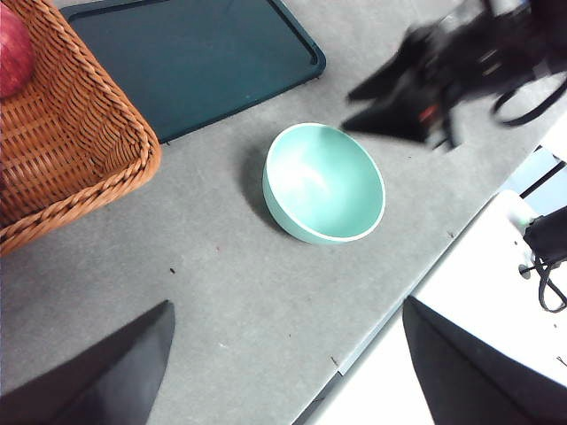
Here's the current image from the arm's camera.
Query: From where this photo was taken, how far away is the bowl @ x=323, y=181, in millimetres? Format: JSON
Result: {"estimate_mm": 427}
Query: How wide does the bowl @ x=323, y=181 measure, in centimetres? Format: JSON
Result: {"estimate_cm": 12.0}
